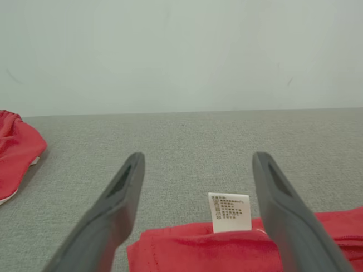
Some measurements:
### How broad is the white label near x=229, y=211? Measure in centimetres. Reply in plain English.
roughly 2.5 centimeters

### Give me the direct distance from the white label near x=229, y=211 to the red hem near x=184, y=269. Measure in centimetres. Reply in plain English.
Approximately 4.5 centimeters.

